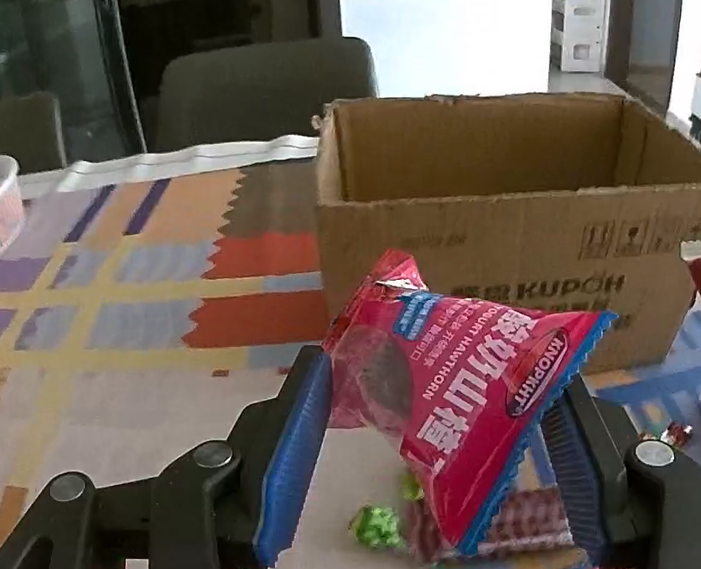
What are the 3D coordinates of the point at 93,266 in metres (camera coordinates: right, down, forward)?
(-0.272, -0.012, 0.496)

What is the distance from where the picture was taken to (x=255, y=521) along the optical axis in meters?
0.072

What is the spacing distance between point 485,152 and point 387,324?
282 mm

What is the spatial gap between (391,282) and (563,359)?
0.054 meters

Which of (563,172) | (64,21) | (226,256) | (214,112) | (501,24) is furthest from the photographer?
(64,21)

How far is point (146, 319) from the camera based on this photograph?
0.422m

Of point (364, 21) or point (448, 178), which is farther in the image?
point (364, 21)

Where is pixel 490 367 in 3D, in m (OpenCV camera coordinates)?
(0.028, 0.017, 0.102)

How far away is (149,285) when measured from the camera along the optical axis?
460mm

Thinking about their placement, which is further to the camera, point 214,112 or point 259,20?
point 259,20

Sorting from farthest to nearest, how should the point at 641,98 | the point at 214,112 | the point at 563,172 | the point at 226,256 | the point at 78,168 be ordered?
the point at 641,98
the point at 214,112
the point at 78,168
the point at 226,256
the point at 563,172

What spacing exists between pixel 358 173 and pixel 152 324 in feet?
0.704

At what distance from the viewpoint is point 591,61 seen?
3.096 m

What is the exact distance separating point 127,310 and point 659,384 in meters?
0.431

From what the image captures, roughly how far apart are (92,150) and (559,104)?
1.776 meters

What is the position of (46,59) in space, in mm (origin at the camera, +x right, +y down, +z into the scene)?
(-1100, -731, 1453)

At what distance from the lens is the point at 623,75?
3.051m

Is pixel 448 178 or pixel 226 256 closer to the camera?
pixel 448 178

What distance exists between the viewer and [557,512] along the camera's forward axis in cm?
24.3

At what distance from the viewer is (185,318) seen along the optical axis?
421mm

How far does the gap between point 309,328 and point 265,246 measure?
0.418ft

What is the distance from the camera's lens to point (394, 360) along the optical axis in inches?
4.56

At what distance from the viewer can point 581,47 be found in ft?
10.009
